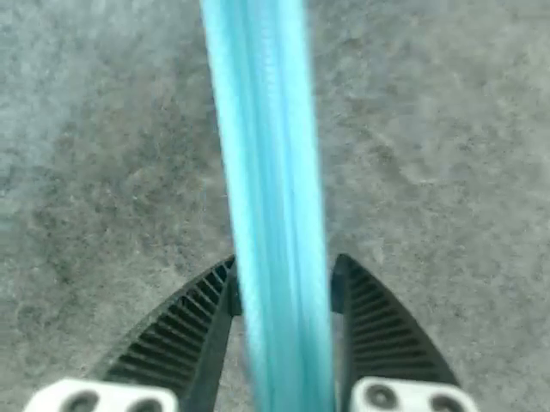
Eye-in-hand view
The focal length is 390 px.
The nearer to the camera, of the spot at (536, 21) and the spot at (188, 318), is the spot at (188, 318).
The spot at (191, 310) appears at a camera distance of 10.5 cm.
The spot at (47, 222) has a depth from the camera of 18.0 cm.
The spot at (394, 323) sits 9.9 cm from the camera.
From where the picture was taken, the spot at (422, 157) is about 19.6 cm away.
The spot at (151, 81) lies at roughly 17.5 cm from the camera.
